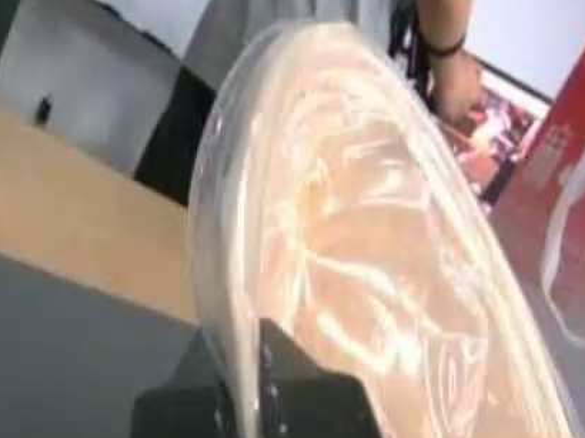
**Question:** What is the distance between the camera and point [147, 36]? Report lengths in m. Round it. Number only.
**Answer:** 2.6

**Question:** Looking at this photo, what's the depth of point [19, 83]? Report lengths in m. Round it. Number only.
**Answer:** 2.6

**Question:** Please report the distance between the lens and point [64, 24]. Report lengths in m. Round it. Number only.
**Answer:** 2.6

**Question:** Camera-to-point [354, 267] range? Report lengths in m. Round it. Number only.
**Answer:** 0.2

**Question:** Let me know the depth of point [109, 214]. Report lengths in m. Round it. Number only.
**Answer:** 0.5

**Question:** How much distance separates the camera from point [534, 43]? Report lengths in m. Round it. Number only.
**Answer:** 4.5

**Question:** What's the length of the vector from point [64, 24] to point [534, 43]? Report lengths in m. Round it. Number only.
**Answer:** 3.0

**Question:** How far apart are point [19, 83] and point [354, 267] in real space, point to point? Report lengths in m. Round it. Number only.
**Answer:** 2.6

